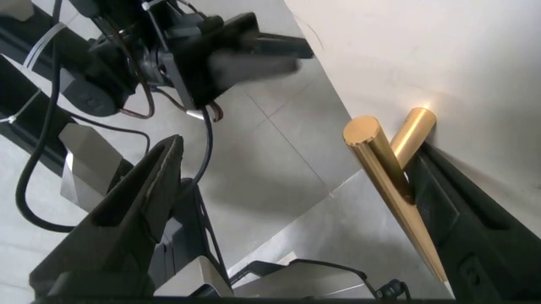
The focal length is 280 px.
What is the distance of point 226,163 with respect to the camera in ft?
2.38

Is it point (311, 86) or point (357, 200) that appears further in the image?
point (357, 200)

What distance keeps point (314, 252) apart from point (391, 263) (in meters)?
0.25

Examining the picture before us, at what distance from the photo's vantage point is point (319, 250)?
2.900ft

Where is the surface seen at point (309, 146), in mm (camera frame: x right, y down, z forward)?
(104, -15, 738)

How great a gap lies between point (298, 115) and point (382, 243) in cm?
42.0

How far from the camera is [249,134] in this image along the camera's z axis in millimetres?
676

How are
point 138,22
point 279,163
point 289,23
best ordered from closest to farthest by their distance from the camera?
point 138,22
point 289,23
point 279,163

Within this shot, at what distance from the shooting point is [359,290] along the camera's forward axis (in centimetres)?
59.0

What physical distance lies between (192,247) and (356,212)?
51.4 centimetres

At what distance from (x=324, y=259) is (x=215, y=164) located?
444 mm

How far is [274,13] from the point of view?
515 mm

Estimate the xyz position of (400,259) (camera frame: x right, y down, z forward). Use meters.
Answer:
(0.329, 0.273, 0.704)

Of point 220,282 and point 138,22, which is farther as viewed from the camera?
point 220,282

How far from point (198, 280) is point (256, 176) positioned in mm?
329

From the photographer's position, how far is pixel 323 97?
650 mm

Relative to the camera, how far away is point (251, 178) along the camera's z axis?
0.78 metres

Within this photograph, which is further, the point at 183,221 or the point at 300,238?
the point at 300,238

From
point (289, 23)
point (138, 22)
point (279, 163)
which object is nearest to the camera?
point (138, 22)

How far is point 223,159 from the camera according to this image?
0.71 m

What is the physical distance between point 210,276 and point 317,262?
26.6 centimetres

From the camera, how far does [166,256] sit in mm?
572

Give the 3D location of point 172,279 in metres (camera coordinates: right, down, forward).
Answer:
(-0.183, 0.241, 0.523)
